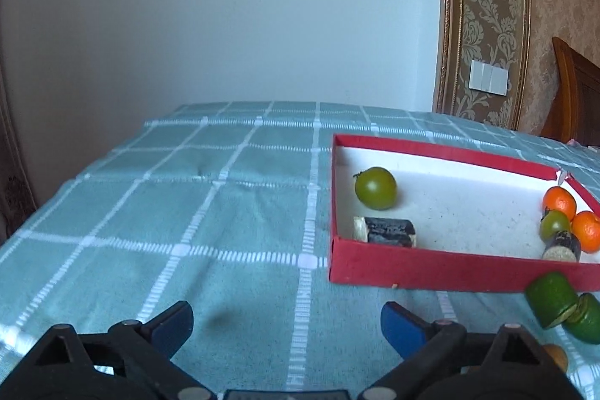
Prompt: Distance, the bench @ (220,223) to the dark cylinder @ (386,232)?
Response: 132 mm

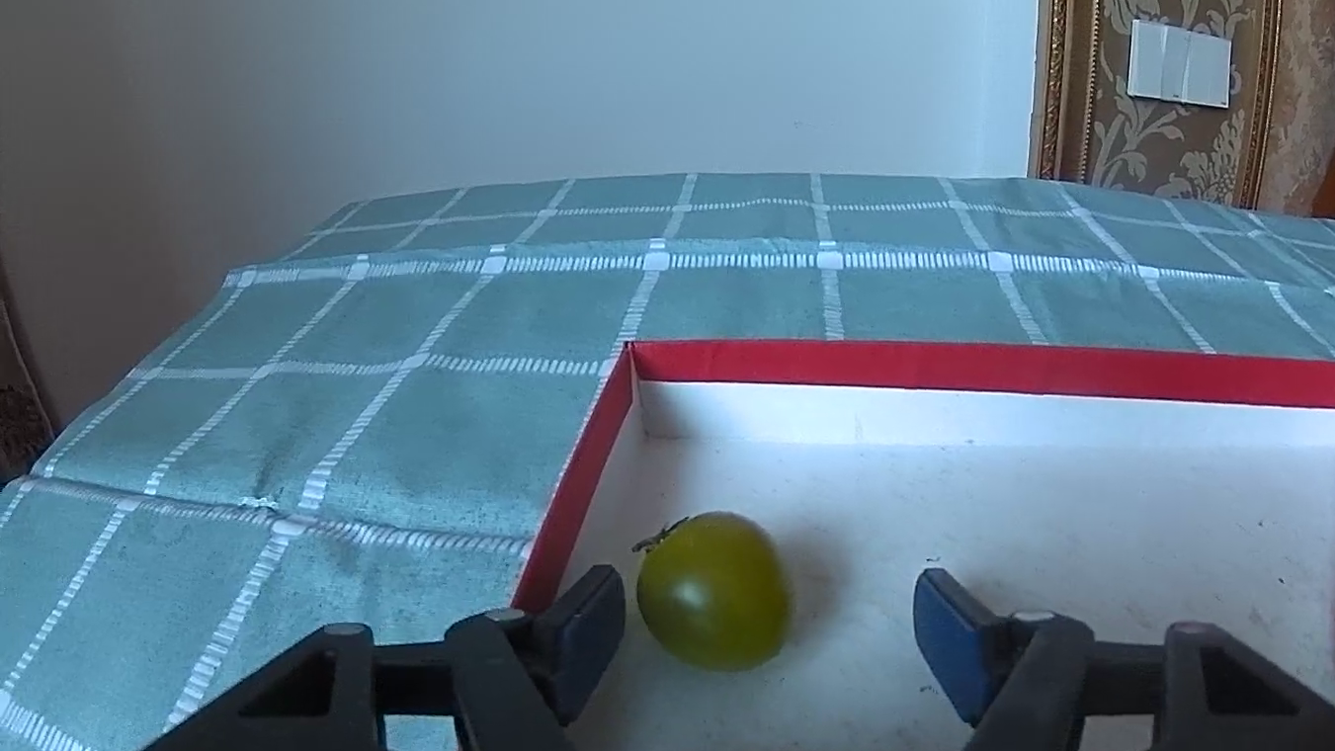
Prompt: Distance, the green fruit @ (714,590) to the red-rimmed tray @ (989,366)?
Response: 124 mm

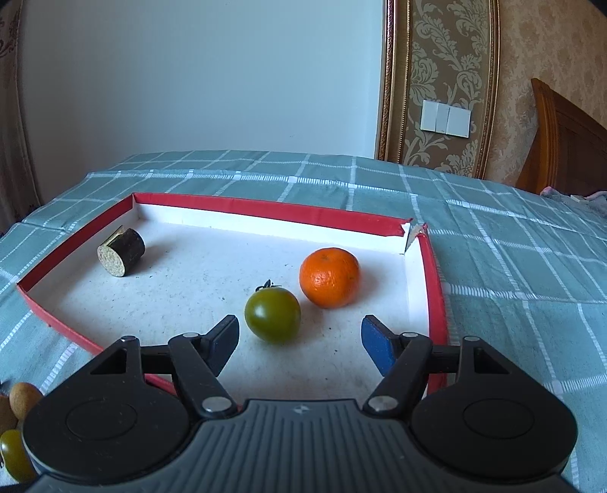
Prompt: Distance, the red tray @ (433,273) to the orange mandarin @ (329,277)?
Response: 77 mm

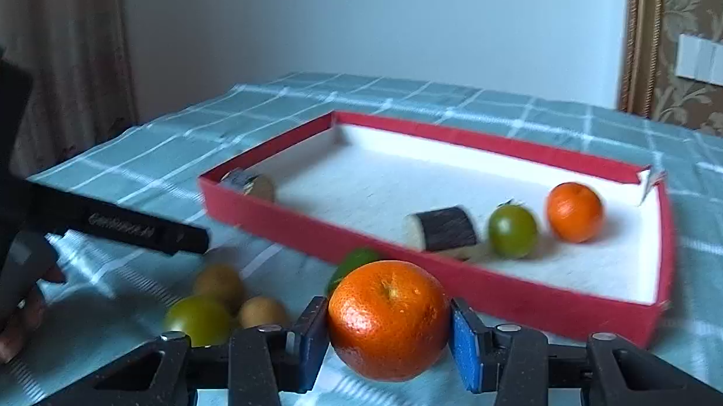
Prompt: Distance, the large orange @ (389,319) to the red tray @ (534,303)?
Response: 121 mm

